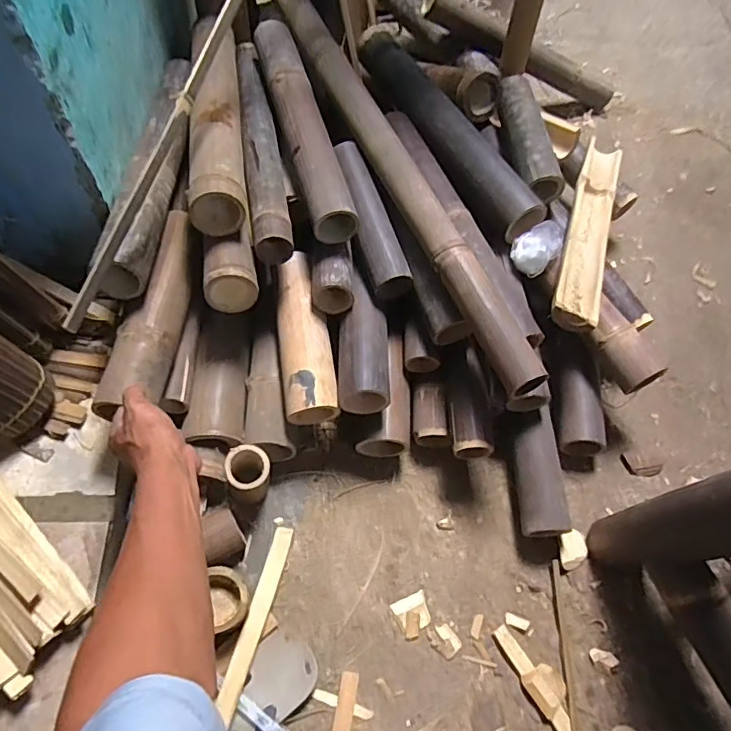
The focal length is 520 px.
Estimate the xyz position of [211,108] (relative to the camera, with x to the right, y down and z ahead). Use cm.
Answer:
(-21.3, -35.6, 71.7)

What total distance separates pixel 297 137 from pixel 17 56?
0.338m

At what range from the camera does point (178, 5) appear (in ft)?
2.990

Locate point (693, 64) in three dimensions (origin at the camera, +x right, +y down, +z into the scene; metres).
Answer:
(0.807, -0.740, 1.274)

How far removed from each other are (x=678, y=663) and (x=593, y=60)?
4.128 ft

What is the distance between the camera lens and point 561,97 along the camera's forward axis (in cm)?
112.4

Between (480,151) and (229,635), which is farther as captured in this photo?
(480,151)

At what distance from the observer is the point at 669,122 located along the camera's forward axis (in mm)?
1181

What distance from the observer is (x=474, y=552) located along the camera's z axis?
2.381 ft

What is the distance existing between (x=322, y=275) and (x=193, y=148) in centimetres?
23.6

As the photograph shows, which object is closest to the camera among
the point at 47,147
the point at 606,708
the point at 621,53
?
the point at 47,147

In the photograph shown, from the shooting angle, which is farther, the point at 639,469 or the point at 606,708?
the point at 639,469

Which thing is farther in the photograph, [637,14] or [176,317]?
[637,14]

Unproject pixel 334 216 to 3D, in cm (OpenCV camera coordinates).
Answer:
(-4.0, -19.6, 68.0)

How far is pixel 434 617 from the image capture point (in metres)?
0.678

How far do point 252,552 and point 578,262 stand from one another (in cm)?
62.3

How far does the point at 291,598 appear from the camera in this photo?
0.671 metres

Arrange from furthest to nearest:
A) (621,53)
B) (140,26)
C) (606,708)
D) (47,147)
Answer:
(621,53), (140,26), (606,708), (47,147)

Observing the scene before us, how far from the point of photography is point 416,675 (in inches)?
25.41

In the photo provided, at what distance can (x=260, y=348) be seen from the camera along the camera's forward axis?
29.73 inches

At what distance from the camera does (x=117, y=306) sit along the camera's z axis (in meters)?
0.732

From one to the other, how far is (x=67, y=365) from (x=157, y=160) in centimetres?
31.3

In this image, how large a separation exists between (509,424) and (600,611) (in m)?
0.295
